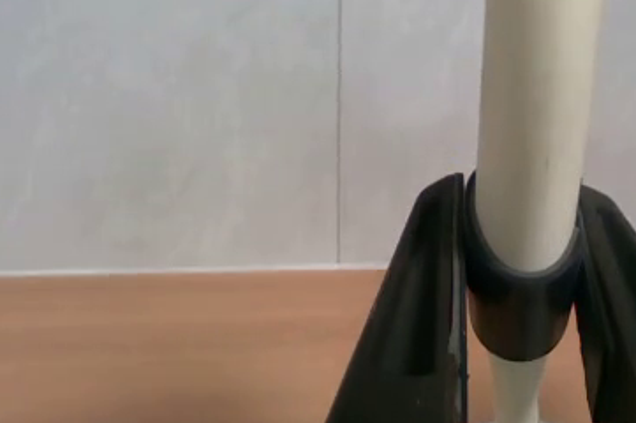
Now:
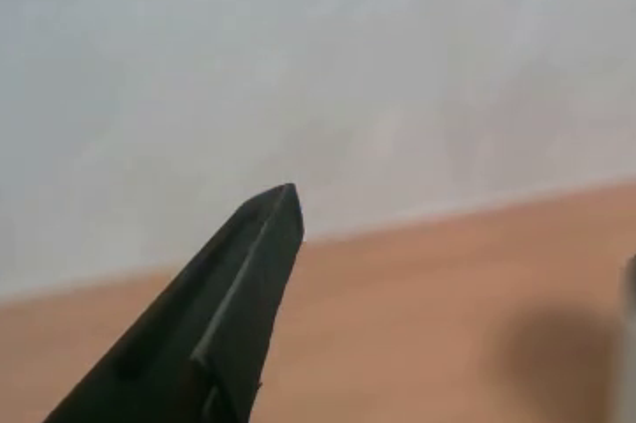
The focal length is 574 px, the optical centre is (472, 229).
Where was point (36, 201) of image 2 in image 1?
out of view
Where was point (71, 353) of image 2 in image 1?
out of view
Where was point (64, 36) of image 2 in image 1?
out of view
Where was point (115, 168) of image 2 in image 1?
out of view
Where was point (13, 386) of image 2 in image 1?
out of view
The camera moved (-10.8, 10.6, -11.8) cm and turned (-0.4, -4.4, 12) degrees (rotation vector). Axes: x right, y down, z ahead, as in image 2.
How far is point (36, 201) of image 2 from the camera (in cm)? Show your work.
Same point in image 1: out of view, so can't triangulate
Estimated depth ≈ 78.4 cm
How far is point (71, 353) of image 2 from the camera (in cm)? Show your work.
Same point in image 1: out of view, so can't triangulate
Estimated depth ≈ 65.0 cm
